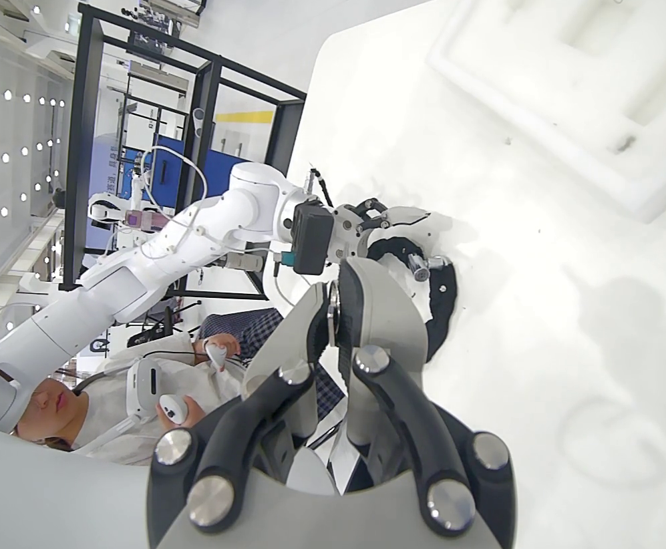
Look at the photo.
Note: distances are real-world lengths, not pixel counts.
So how far is the spot at (260,320) from the spot at (643,508)? around 0.960 metres
Looking at this photo, what's the depth of the spot at (167,346)? around 0.976 metres
How much distance separates the camera from the spot at (163,329)? around 3.570 metres
Which is nearer in depth, the spot at (33,203) or the spot at (341,116)? the spot at (341,116)
Is the spot at (643,508) further back in the scene than the spot at (47,273)? no
is the spot at (260,320) closer than 1.7 metres to the camera yes
